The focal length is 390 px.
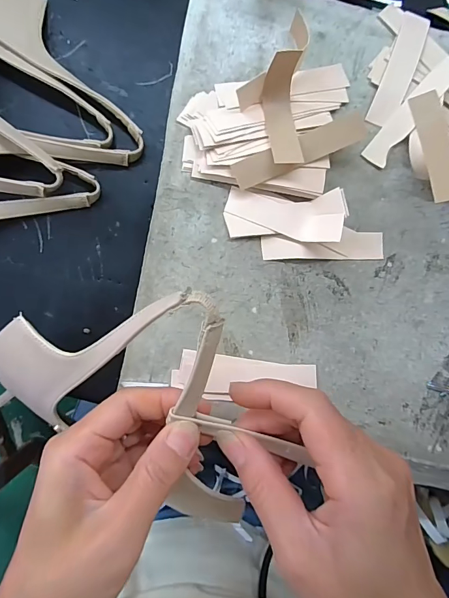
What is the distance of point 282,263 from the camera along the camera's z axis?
258 mm

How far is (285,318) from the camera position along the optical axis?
257mm

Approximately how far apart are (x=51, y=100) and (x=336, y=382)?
28.0cm

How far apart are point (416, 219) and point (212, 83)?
166 mm

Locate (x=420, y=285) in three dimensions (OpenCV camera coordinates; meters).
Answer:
(0.133, -0.010, 0.266)

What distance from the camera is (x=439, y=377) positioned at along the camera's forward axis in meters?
0.267

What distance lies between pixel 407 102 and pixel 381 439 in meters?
0.227

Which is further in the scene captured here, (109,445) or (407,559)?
(109,445)

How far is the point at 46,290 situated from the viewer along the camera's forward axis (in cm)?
26.3

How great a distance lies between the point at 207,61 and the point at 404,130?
0.141 metres

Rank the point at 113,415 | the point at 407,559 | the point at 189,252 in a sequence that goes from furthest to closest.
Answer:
the point at 189,252, the point at 113,415, the point at 407,559

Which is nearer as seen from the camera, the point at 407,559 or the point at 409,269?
the point at 407,559

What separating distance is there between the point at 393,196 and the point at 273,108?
10.1cm

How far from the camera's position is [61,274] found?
0.265m

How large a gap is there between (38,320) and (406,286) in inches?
9.88

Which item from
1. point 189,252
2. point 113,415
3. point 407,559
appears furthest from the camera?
point 189,252

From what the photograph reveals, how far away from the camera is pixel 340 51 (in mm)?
261

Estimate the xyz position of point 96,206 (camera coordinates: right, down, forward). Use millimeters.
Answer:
(-91, -66, 269)

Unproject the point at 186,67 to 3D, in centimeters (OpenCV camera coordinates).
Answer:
(-2.5, -15.5, 25.0)

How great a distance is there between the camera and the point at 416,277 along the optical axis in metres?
0.266

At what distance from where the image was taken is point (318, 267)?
0.260m

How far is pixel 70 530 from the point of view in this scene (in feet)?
0.537

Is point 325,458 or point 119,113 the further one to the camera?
point 119,113
